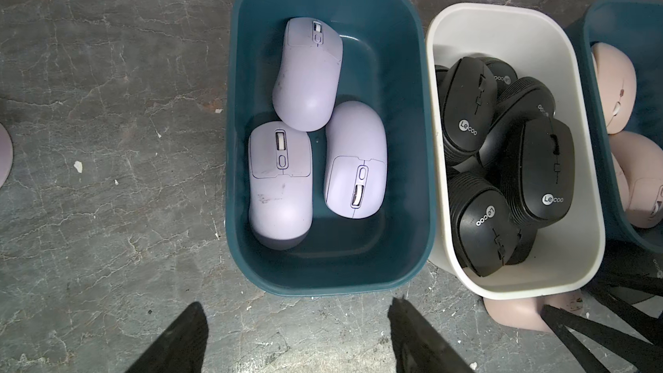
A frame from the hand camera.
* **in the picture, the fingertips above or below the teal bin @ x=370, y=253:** Below
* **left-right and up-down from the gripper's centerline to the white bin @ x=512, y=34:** Right 22.2 cm and up 8.1 cm
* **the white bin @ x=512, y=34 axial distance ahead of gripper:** 24.4 cm
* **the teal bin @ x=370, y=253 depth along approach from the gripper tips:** 13.2 cm
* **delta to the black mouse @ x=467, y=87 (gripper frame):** Right 15.4 cm, up 4.1 cm and forward 18.6 cm
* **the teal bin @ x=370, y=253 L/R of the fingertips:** Right
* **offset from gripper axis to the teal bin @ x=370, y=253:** Right 6.8 cm and down 9.5 cm
